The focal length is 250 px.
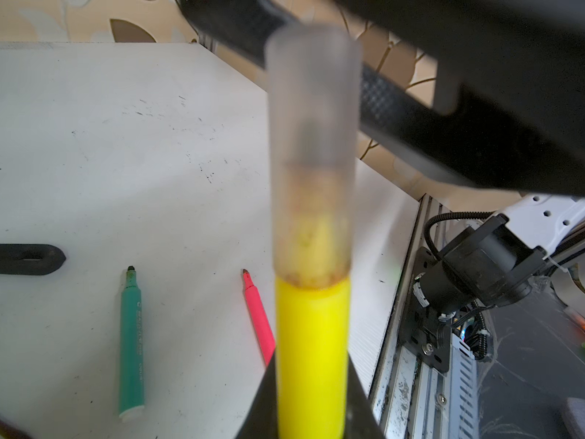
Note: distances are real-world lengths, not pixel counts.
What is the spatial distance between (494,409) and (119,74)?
745 mm

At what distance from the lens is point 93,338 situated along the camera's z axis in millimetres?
216

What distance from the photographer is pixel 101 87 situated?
0.423 m

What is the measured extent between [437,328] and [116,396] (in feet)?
1.152

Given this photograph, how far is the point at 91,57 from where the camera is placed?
46.8cm

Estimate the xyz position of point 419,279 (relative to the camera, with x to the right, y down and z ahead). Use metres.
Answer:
(0.191, 0.084, 0.351)

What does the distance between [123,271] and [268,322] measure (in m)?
0.152

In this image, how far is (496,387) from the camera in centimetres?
30.3

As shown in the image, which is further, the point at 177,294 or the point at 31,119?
the point at 31,119

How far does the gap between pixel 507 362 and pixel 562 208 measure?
23.2 centimetres

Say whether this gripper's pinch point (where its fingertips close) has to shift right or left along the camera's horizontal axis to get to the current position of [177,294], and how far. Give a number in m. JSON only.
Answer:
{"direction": "left", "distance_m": 0.122}

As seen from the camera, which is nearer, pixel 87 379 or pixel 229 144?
pixel 87 379

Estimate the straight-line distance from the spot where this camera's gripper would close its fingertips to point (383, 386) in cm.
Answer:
22.9

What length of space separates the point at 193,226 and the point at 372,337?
0.841 feet

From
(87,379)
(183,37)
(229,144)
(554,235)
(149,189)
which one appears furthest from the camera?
(183,37)

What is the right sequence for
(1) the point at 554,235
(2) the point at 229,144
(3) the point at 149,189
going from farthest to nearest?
(2) the point at 229,144, (3) the point at 149,189, (1) the point at 554,235

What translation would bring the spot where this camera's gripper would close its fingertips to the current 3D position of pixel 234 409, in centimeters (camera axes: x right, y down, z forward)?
(-5.5, 10.1, 11.9)

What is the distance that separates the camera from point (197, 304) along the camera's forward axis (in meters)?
0.258

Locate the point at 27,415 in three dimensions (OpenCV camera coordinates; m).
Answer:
(-0.178, 0.124, 0.180)

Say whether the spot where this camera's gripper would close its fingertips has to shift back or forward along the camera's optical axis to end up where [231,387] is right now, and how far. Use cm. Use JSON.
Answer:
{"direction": "forward", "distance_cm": 12.9}

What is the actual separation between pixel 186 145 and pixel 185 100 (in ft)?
0.441

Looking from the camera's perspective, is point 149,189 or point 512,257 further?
point 149,189

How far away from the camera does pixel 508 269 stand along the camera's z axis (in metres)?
0.243

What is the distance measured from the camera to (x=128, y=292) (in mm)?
235

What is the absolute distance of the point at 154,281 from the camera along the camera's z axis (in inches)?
10.24

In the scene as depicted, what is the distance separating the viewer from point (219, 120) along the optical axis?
481mm

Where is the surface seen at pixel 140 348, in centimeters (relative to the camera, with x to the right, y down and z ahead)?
(-12.5, 9.9, 21.3)
